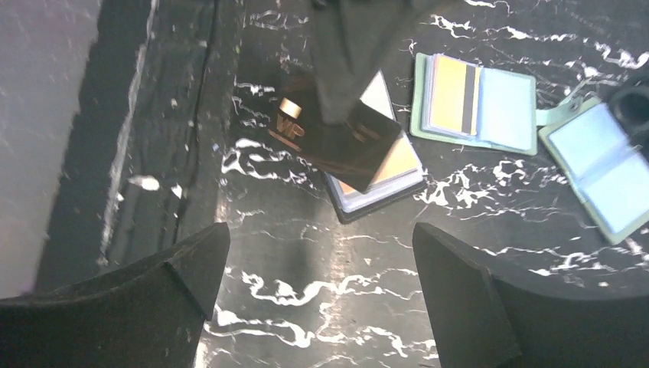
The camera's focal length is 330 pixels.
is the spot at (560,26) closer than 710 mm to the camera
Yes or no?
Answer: Yes.
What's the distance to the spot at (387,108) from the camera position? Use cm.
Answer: Approx. 36.4 cm.
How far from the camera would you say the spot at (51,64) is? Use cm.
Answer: Approx. 34.5 cm.
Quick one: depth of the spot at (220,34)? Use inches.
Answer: Approx. 14.9 in.
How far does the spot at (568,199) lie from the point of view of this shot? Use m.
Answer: Approx. 0.393 m.
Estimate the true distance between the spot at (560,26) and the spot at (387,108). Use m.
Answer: Approx. 0.286 m.
